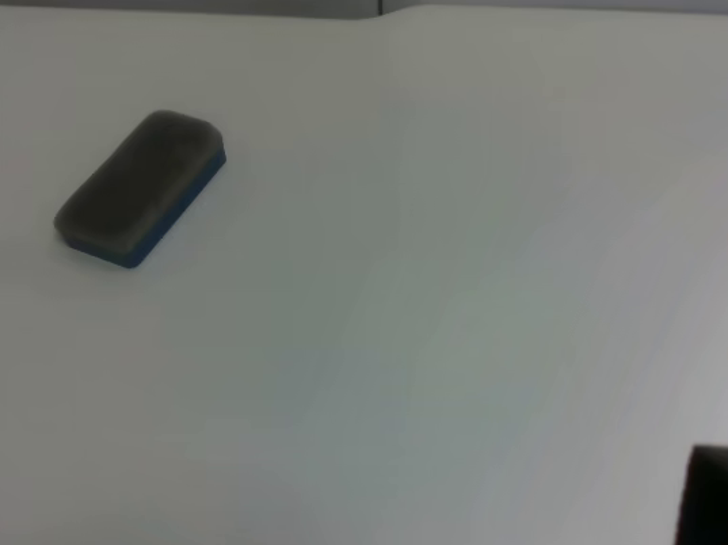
[request] Determine the physical width of the grey-and-blue eraser block near (115,217).
A) 258 mm
B) 542 mm
C) 58 mm
D) 122 mm
[reply] C) 58 mm
[request] Give me the longest visible dimension of the grey-and-blue eraser block near (115,217).
A) 112 mm
B) 58 mm
[reply] A) 112 mm
